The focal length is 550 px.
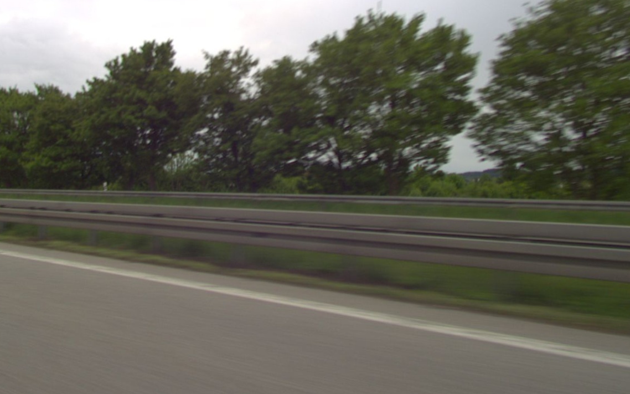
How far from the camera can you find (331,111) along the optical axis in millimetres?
30753

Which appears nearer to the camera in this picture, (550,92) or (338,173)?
(550,92)

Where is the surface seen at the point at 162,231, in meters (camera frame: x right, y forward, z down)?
(-2.65, 9.39, 0.60)

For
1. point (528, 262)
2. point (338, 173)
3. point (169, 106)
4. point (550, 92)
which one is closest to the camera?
point (528, 262)

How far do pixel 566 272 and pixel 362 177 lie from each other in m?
28.0

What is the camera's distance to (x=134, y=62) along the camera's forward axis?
127ft

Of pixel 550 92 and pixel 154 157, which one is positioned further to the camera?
pixel 154 157

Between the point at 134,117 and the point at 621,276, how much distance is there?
35.3m

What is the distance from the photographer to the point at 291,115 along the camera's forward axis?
30.8 meters

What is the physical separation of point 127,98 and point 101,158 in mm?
15238

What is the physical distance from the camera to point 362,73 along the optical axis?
27526mm

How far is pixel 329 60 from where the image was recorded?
2990 centimetres

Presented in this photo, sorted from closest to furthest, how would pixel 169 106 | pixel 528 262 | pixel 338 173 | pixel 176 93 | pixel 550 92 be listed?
pixel 528 262, pixel 550 92, pixel 338 173, pixel 176 93, pixel 169 106

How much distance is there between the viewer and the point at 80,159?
48292mm

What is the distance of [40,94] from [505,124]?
145 ft

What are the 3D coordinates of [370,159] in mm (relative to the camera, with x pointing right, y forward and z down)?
(3062, 32540, -2095)

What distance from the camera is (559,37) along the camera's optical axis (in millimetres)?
24311

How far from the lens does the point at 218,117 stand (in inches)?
1413

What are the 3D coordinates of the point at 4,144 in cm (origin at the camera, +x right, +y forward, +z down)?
(-2958, 4867, -479)

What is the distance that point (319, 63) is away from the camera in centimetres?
2846

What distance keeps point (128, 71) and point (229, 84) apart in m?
11.5

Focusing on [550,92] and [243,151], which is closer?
[550,92]

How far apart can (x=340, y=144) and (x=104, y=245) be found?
62.1 ft
